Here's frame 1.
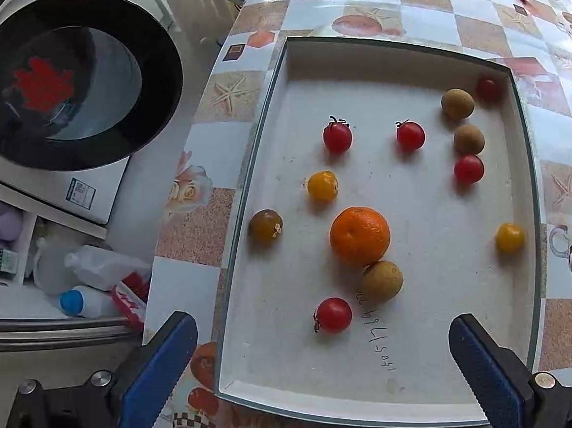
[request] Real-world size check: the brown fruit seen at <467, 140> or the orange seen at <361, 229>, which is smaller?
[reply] the brown fruit
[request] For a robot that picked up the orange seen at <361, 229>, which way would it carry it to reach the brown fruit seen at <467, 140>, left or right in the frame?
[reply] right
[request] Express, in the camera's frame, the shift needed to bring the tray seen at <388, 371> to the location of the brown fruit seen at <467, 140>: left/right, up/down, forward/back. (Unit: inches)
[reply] 2.6 inches right, 6.6 inches up, 0.7 inches forward
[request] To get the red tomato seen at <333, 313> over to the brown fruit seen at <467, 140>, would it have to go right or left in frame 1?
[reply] right
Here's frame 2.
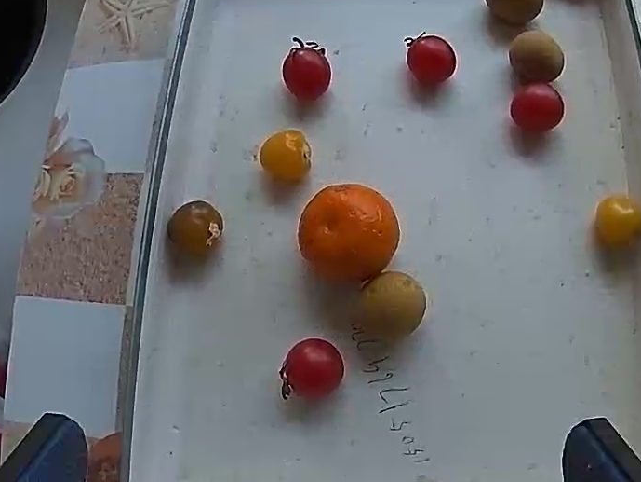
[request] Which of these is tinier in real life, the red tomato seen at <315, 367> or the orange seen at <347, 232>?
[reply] the red tomato
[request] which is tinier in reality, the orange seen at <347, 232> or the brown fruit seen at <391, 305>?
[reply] the brown fruit
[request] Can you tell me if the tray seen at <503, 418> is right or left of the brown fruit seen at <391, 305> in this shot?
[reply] right
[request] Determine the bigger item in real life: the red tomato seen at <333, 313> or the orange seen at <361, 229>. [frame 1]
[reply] the orange
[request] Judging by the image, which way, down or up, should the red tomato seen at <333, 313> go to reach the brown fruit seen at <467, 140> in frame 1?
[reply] up
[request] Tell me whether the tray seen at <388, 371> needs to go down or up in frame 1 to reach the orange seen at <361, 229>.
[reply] up
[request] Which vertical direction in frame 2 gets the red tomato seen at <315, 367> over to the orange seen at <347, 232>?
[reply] up
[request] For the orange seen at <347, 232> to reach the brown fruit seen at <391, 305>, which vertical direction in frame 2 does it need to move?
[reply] down
